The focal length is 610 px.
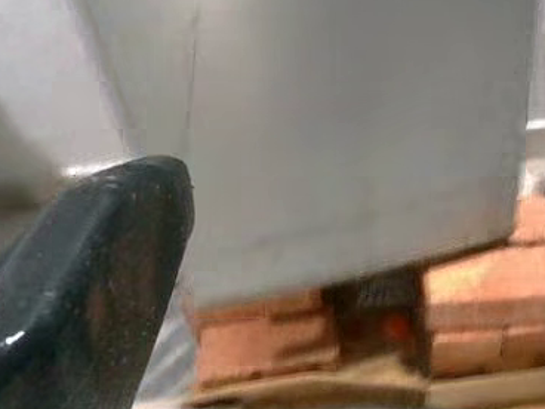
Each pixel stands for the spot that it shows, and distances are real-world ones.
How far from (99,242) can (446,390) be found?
2.772 feet

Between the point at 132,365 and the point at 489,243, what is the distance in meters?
0.805

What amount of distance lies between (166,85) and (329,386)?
52.5 centimetres

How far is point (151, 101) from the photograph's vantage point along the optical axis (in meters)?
0.612

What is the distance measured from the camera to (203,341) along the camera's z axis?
96.8 centimetres

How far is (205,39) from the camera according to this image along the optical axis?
572 millimetres

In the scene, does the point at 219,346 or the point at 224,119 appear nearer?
the point at 224,119

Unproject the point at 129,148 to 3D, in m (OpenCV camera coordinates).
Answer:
(-0.149, -0.060, 0.652)

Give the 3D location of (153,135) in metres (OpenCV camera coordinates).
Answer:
(-0.123, -0.072, 0.640)

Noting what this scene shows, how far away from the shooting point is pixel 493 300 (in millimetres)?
773

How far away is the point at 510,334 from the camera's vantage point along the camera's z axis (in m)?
0.798

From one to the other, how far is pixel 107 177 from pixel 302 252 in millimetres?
697

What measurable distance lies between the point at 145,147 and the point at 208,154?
65mm

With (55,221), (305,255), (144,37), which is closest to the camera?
(55,221)

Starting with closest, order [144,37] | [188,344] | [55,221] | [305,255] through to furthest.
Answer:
[55,221], [144,37], [305,255], [188,344]

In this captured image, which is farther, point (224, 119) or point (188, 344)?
point (188, 344)

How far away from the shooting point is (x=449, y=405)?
84.0 cm

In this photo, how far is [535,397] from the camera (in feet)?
2.720

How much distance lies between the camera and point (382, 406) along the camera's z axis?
2.953 feet

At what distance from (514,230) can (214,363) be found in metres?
0.482

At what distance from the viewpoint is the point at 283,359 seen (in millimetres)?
920

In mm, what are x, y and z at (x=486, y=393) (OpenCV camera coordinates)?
(295, 260, 829)
